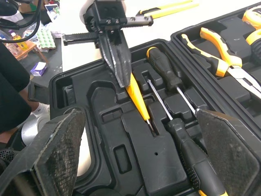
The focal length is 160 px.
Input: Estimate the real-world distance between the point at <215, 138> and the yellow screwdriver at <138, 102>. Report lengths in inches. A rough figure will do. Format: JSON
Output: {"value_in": 5}
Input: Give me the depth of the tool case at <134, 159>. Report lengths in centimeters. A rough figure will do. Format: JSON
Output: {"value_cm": 17}
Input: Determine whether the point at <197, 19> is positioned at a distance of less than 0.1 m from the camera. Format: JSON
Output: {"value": false}
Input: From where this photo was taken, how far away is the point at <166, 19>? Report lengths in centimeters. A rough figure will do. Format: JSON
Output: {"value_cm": 33}
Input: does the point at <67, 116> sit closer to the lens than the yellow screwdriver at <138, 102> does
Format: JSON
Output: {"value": true}
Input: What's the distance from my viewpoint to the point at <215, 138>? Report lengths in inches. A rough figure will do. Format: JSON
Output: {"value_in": 3}
